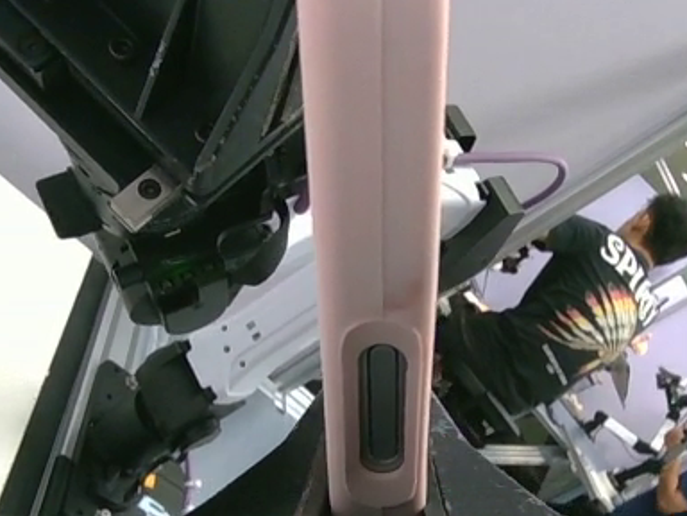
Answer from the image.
What's farther from the viewpoint: the point at (643, 371) or the point at (328, 215)? Tell me briefly.

The point at (643, 371) is further.

Between the point at (551, 332) and the side button at (381, 409), which is further from where the shot was taken? Tell me briefly.

I'd go with the point at (551, 332).

What's the z-distance of the point at (474, 72) from the camera? Tell me briefly.

Maybe 0.790 m.

Camera-to-point at (106, 60) range? Tell me briefly.

The camera is 0.188 m from the point at (106, 60).

depth of the point at (50, 326)
Tell me briefly.

Approximately 0.702 m.

Depth to the point at (355, 477), please. Tell me briefly.

It's roughly 0.081 m from the lens.

